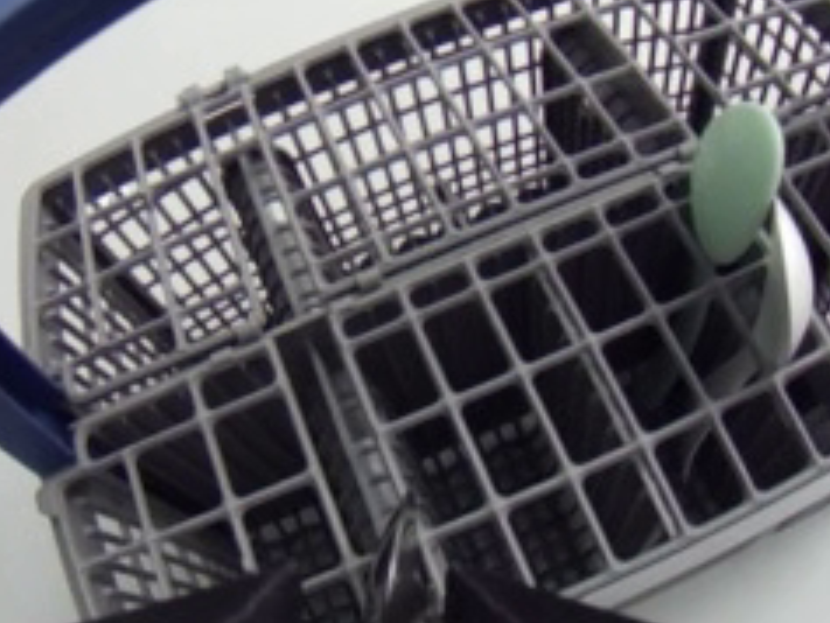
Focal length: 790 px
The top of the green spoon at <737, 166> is 15.1 centimeters above the table.
